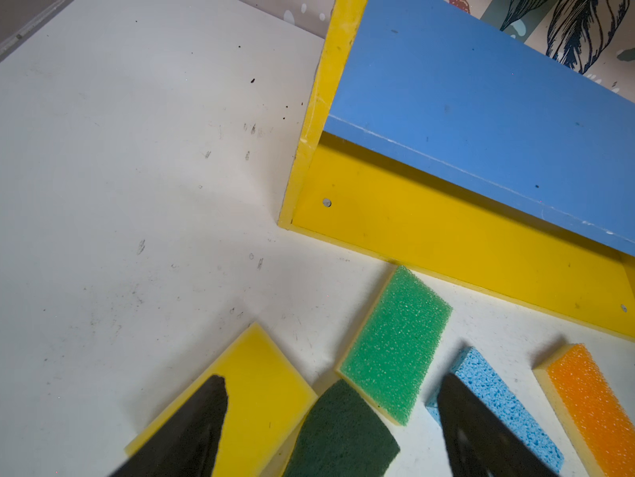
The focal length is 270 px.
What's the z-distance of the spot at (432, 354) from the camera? 24.3 centimeters.
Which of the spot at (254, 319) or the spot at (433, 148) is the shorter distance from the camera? The spot at (433, 148).
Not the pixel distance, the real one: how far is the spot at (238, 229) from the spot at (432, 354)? 21.1 centimeters.
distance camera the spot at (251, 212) 27.2 centimeters.
